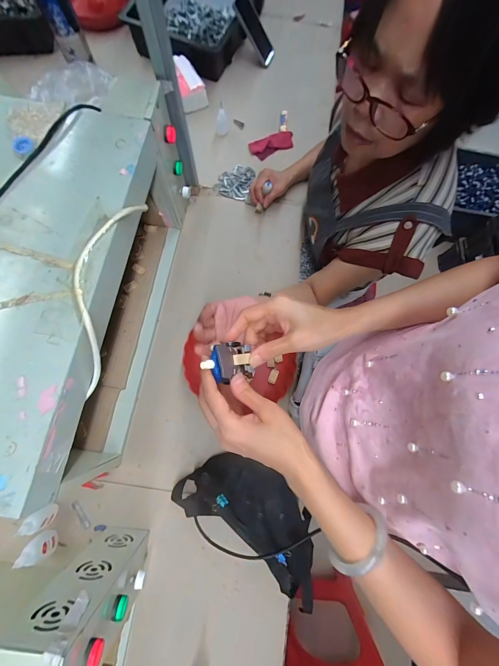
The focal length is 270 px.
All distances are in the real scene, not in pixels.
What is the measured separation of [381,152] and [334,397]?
35.7cm

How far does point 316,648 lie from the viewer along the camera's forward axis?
0.821 m

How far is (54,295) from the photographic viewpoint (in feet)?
1.231

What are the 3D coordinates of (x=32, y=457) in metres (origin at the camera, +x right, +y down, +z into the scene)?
(-0.258, 0.148, 0.322)

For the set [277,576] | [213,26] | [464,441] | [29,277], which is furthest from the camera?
[213,26]

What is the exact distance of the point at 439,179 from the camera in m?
0.420

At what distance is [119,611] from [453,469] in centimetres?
51.1

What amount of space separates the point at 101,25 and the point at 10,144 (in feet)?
2.821

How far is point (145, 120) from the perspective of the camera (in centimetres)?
46.5

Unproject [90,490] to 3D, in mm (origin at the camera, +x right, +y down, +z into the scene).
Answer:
(-332, 328, 564)

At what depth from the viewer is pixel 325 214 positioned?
588mm

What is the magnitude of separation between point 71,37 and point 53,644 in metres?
1.376

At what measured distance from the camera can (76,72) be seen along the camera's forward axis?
78.3cm

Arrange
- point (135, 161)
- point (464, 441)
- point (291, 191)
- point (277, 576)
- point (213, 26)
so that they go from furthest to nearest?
point (213, 26) → point (291, 191) → point (277, 576) → point (135, 161) → point (464, 441)

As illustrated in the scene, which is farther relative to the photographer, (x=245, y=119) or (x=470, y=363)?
(x=245, y=119)

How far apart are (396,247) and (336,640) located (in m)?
1.165

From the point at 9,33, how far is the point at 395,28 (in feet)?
4.168

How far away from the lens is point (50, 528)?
54.9 cm

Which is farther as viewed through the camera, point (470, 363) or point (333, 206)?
point (333, 206)

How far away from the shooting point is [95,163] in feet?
1.466

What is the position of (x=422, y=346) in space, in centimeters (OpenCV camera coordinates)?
(15.5, 1.2, 24.2)

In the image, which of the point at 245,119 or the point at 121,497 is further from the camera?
the point at 245,119

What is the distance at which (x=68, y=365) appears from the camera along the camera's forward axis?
0.356m
